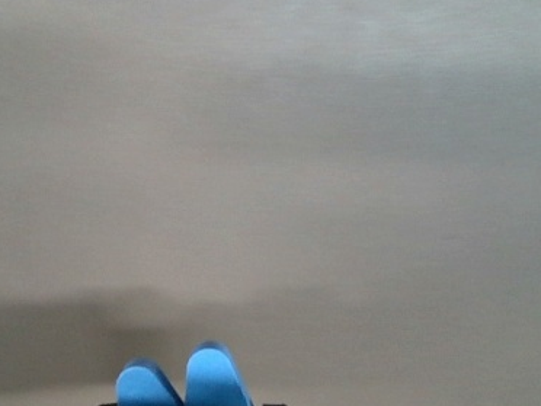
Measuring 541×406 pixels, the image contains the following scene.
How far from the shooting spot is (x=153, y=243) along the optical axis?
0.636ft

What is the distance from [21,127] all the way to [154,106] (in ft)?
0.14

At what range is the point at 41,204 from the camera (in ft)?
0.59

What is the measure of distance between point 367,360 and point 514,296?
0.221ft

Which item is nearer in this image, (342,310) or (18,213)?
(18,213)

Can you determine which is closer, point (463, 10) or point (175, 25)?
point (175, 25)

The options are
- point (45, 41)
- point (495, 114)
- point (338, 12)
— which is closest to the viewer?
point (45, 41)

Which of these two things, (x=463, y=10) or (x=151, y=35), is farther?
(x=463, y=10)

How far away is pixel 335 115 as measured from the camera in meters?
0.20

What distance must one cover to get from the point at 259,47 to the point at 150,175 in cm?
5.5

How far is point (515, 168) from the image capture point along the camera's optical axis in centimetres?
22.2

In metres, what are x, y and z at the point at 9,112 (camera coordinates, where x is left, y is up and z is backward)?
(0.081, 0.028, -0.170)

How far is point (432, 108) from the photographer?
0.676ft

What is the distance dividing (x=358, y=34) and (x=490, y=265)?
0.356 ft

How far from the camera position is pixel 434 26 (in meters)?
0.20

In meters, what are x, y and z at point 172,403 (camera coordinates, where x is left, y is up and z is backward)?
(0.025, -0.052, -0.142)

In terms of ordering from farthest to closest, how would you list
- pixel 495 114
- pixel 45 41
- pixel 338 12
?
pixel 495 114 → pixel 338 12 → pixel 45 41

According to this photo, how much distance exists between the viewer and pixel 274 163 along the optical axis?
0.646 feet

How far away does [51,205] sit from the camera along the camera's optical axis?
18.1 cm

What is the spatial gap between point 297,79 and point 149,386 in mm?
109

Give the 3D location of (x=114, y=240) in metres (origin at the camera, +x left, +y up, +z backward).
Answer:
(0.054, -0.013, -0.190)

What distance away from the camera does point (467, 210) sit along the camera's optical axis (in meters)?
0.22

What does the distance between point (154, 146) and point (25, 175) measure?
0.04 meters
